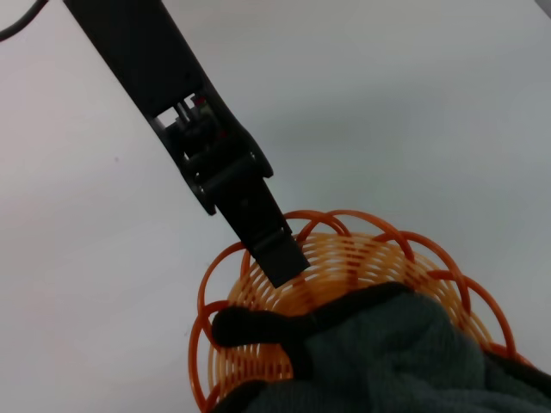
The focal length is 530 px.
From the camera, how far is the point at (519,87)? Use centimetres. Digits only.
35.5
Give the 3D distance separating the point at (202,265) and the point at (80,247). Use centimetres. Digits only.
7.6
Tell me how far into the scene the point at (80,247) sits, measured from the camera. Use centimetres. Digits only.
32.7
